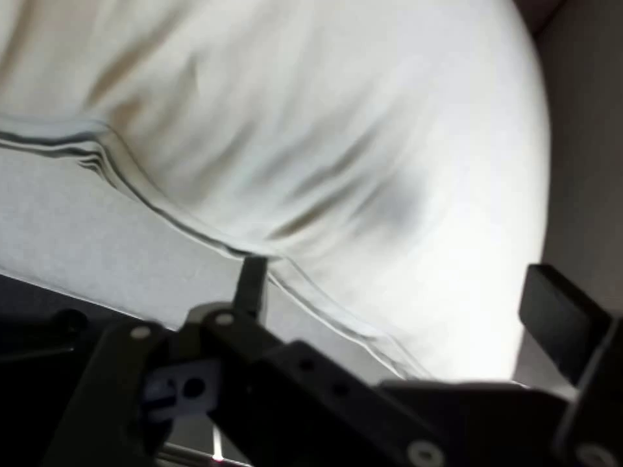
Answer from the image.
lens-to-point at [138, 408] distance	87 millimetres
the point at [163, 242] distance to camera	398 millimetres
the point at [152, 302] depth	445 millimetres
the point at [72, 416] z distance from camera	82 millimetres
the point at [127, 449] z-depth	76 millimetres
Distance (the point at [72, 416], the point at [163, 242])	327 millimetres
